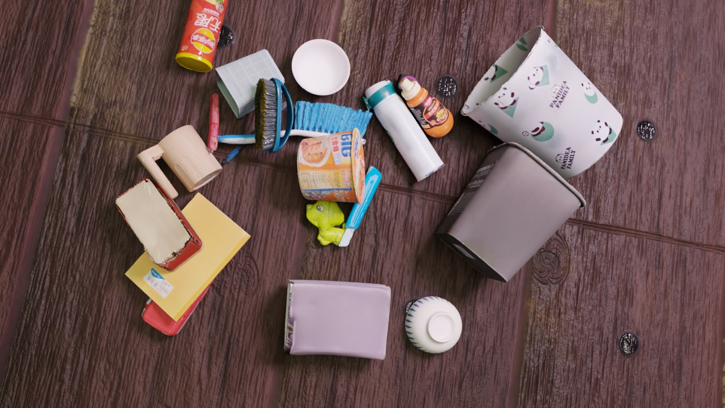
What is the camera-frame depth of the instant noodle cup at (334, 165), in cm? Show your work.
Edge pixels: (355, 127), (355, 202)
Real size across the view ≈ 14.7 cm
Apparent size = 202 - 127 = 75 px
Focal length ≈ 520 px
Depth = focal length × real size / apparent size = 520 × 14.7 / 75 = 101.9 cm
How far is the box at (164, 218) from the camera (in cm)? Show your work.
Edge pixels: (131, 186), (183, 262)
Real size across the view ≈ 17.1 cm
Apparent size = √((183 - 131)² + (262 - 186)²) = 92 px
Depth = focal length × real size / apparent size = 520 × 17.1 / 92 = 96.7 cm
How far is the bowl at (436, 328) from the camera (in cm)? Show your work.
Edge pixels: (404, 324), (462, 324)
Real size across the view ≈ 11.8 cm
Apparent size = 462 - 404 = 58 px
Depth = focal length × real size / apparent size = 520 × 11.8 / 58 = 105.8 cm
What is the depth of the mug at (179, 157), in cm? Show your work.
Edge pixels: (163, 138), (199, 188)
Real size across the view ≈ 11.9 cm
Apparent size = √((199 - 163)² + (188 - 138)²) = 62 px
Depth = focal length × real size / apparent size = 520 × 11.9 / 62 = 99.8 cm
